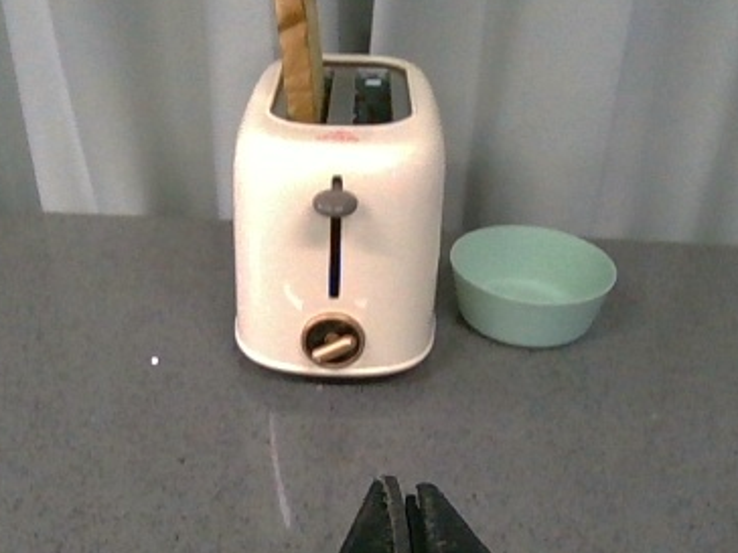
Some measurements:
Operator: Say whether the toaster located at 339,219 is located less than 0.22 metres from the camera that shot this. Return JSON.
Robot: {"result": false}
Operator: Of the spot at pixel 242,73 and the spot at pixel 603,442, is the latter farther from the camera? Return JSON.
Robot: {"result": false}
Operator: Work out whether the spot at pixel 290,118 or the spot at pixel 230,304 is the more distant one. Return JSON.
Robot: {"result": "spot at pixel 230,304"}
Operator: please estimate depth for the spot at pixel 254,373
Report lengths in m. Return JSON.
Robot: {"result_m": 0.544}
